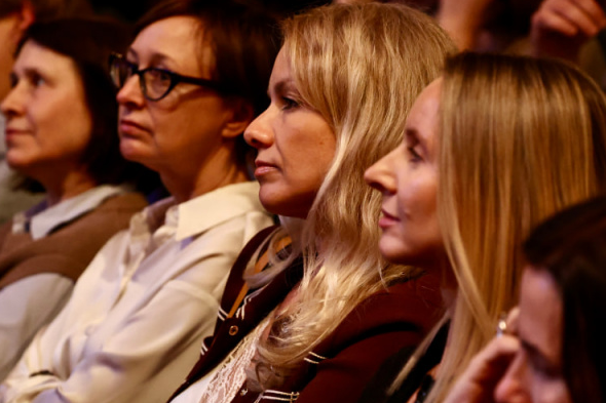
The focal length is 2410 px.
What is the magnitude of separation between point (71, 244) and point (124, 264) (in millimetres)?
376

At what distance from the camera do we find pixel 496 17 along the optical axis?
6298mm

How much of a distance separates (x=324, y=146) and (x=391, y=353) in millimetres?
530

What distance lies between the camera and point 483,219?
2.78 meters

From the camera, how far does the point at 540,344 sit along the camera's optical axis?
219cm

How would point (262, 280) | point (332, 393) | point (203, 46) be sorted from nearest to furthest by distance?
point (332, 393)
point (262, 280)
point (203, 46)

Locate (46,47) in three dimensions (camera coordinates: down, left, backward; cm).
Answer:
(-36, 60, -569)

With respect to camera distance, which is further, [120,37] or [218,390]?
[120,37]

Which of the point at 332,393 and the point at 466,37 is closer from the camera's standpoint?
the point at 332,393

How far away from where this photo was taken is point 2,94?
22.2 feet

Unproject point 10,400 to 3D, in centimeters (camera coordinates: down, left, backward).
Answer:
(39, 58, -478)

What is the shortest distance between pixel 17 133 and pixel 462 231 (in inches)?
118

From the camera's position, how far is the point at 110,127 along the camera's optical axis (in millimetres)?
5706

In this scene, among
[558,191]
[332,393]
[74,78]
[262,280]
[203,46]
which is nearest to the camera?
[558,191]

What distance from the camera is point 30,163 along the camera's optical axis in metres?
5.67

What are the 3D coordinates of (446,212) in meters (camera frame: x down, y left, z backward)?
(0.01, -0.17, -2.80)

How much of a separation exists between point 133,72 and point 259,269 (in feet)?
2.76

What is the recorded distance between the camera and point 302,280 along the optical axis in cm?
377

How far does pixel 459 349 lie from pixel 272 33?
2098 mm

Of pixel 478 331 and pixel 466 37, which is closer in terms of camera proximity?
pixel 478 331

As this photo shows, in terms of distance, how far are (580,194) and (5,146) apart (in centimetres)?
371

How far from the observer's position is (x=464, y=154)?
279 cm

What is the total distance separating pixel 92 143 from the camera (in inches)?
225
